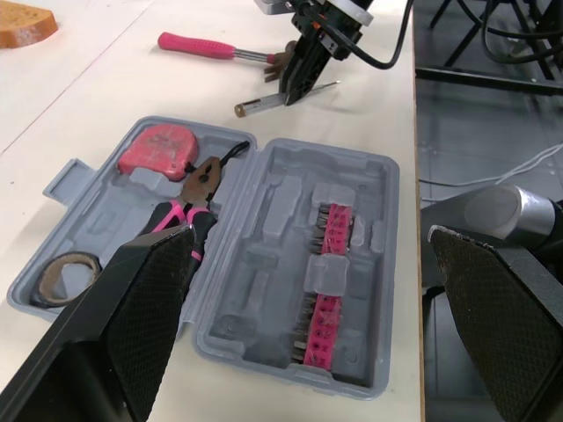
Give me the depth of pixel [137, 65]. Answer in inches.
I'd say 16.7in.
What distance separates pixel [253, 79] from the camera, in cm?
It's roughly 41.1cm from the lens.
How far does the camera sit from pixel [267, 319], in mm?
About 231mm.
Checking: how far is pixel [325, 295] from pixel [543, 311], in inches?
7.1in or so.
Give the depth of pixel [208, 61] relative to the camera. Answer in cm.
43.2cm from the camera.
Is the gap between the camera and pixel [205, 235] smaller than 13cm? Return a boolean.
false
